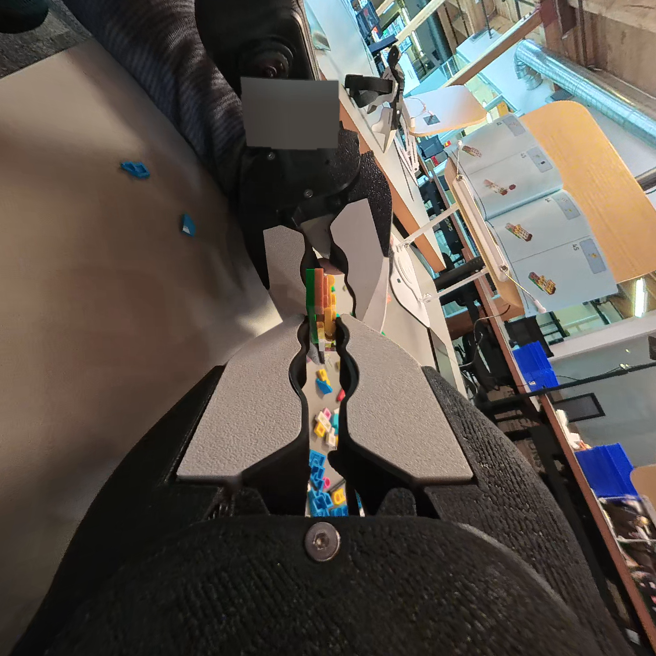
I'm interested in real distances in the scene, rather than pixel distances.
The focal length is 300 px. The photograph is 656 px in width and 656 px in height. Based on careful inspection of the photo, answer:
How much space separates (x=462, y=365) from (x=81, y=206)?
3.123 m

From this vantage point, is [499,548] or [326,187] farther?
[326,187]

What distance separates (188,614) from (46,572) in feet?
0.337

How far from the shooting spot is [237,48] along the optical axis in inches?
5.02

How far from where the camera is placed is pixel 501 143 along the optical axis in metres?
0.548

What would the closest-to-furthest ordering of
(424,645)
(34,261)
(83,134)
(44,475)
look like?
1. (424,645)
2. (44,475)
3. (34,261)
4. (83,134)

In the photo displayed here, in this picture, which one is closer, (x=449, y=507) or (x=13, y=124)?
(x=449, y=507)

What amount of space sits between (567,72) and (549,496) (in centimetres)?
645.0

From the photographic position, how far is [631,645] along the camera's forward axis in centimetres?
100.7

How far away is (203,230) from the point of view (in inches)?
8.58

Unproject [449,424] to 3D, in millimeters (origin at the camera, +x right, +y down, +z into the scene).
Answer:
(30, 24, 74)

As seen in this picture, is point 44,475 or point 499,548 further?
point 44,475

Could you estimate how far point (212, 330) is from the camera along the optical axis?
0.620 feet

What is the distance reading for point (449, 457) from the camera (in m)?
0.066

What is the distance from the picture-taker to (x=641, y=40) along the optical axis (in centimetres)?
367.9

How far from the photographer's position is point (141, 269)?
0.167 m

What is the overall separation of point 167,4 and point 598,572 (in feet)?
6.136

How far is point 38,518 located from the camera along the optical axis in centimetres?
10.0

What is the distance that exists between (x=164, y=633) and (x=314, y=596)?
0.020m

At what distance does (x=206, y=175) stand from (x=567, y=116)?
2.079 ft

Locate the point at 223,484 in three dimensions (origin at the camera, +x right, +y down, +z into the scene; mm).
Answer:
(-22, 33, 61)

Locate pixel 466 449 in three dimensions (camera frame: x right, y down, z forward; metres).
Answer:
(0.032, 0.028, 0.068)

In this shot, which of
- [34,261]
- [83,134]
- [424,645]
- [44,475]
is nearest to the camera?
[424,645]
